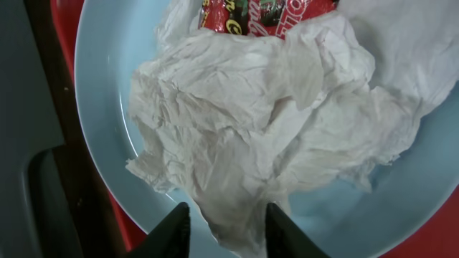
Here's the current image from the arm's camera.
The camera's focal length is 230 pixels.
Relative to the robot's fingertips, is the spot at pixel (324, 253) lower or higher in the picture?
The spot at pixel (324, 253) is lower in the picture.
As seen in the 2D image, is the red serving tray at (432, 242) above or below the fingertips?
The red serving tray at (432, 242) appears below the fingertips in the 2D image.
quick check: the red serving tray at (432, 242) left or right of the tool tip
In the photo, the red serving tray at (432, 242) is found to the right of the gripper.
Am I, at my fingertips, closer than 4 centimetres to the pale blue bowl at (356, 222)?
No.
